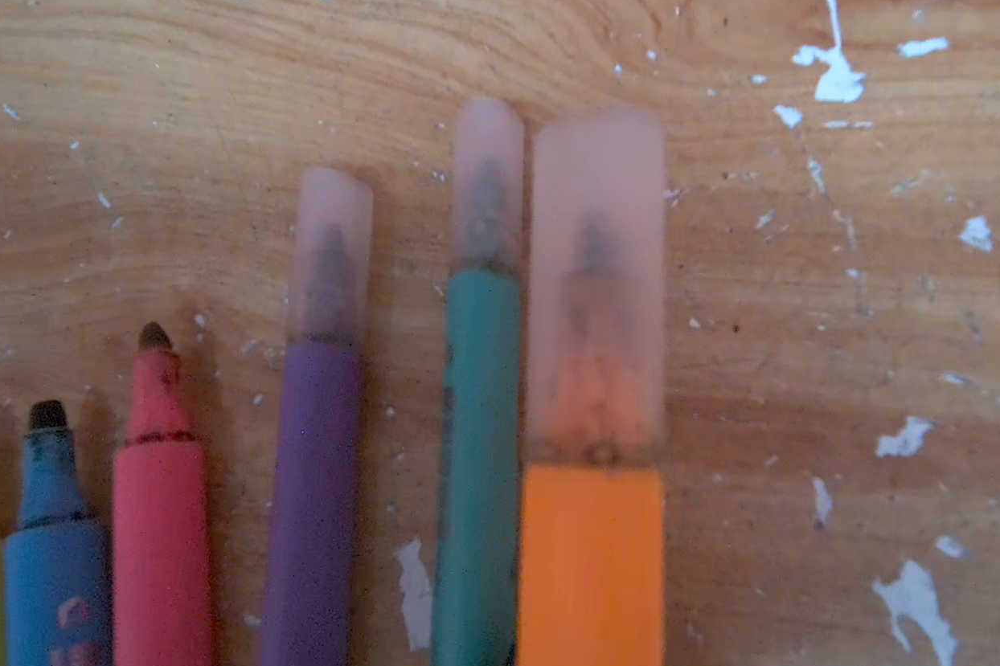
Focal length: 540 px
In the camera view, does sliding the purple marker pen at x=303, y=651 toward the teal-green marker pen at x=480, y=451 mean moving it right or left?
right
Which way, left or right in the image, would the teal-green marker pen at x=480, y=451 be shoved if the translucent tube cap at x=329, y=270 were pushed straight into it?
right
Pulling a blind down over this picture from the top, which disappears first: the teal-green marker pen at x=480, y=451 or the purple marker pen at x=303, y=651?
the teal-green marker pen
